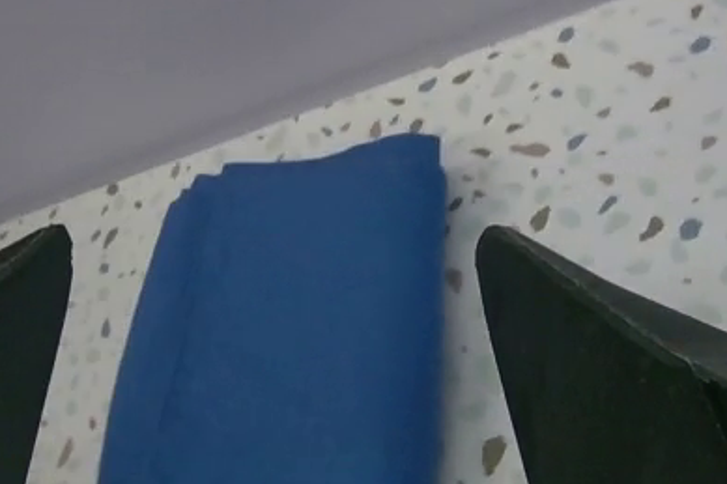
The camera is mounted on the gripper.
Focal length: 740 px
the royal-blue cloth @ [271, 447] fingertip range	34.6 cm
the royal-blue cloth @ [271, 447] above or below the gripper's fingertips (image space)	below
